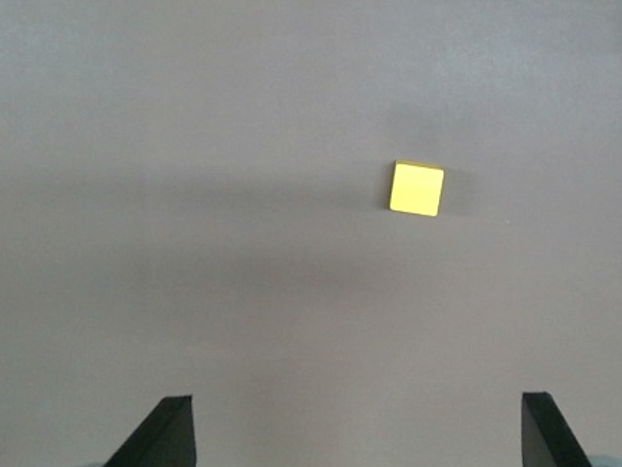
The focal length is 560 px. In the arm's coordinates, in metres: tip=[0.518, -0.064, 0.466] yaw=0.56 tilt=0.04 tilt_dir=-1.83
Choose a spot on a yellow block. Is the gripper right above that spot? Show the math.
Yellow block: pixel (415, 183)
Going straight down, the gripper lands at: (393, 199)
Error right in the image ≈ 0.023 m
Error up in the image ≈ 0.016 m
Image right, in the arm's axes = (cos(yaw), sin(yaw)) = (cos(0.56), sin(0.56)) = (0.847, 0.531)
Image up, in the arm's axes = (-sin(yaw), cos(yaw)) = (-0.531, 0.847)
Move = error right * image right + error up * image up = 0.023 * (0.847, 0.531) + 0.016 * (-0.531, 0.847) = (0.011, 0.026) m
Goal = tip + move = (0.518, -0.064) + (0.011, 0.026) = (0.529, -0.038) m
Distance to move = sqrt(0.011^2 + 0.026^2) = 0.028 m
Lined up (within 0.02 m)? 0.028 >= 0.02, so no
